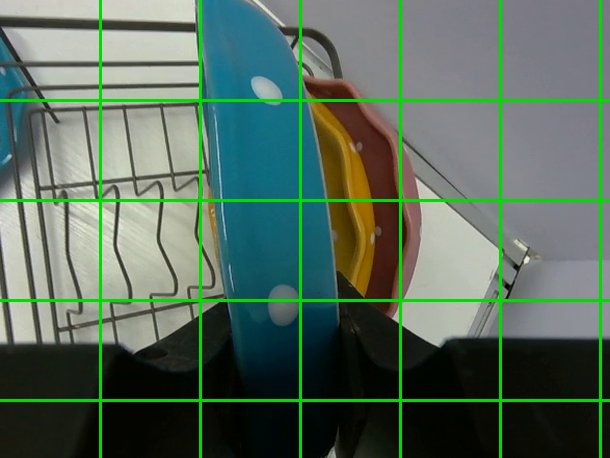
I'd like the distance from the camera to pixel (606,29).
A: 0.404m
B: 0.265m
B
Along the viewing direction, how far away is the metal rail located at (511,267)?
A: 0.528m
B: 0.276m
A
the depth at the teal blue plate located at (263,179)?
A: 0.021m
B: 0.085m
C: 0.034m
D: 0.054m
B
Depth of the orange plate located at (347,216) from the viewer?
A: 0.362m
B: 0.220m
B
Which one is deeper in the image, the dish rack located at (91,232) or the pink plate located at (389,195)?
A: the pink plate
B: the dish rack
B
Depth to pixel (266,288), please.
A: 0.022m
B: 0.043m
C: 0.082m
C
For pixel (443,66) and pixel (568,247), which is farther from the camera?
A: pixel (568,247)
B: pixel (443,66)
A
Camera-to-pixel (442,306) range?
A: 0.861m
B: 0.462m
B
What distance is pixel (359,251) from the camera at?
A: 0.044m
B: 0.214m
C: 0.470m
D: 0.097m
B
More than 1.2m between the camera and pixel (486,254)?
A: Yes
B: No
B
